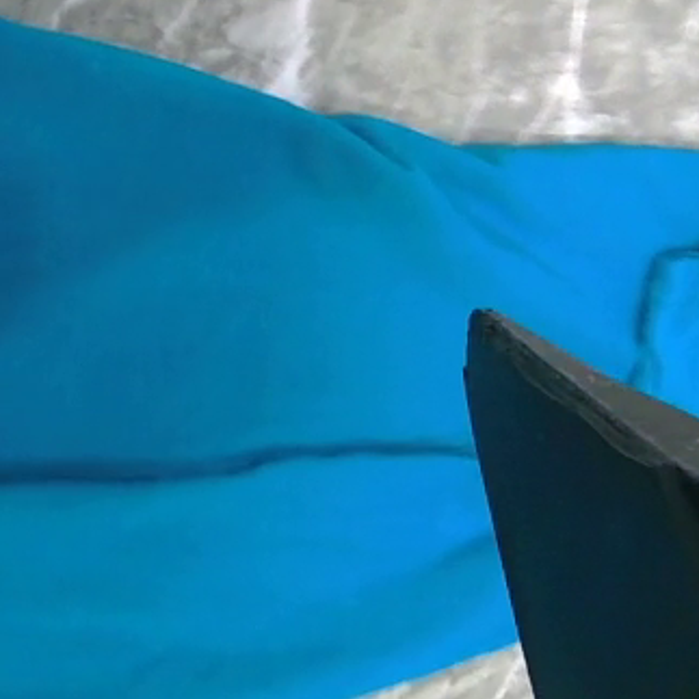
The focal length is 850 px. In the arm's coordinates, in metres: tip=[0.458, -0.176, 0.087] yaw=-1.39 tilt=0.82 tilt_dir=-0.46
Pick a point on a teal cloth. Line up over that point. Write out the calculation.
Teal cloth: pixel (215, 526)
Going straight down, the gripper lands at: (83, 238)
Offset right in the picture ≈ 0.038 m
Offset up in the picture ≈ -0.096 m
Picture right, in the arm's axes = (cos(yaw), sin(yaw)) = (cos(-1.39), sin(-1.39)) = (0.180, -0.984)
Picture up, in the arm's axes = (-sin(yaw), cos(yaw)) = (0.984, 0.180)
Move = offset right · picture right + offset up · picture up = 0.038 · (0.180, -0.984) + (-0.096) · (0.984, 0.180) = (-0.088, -0.055) m
New position = tip + move = (0.458, -0.176) + (-0.088, -0.055) = (0.370, -0.231) m
Length of the move = √((-0.088)² + (-0.055)²) = 0.104 m
Lined up before the move (within 0.02 m)? 0.104 ≥ 0.02, so no
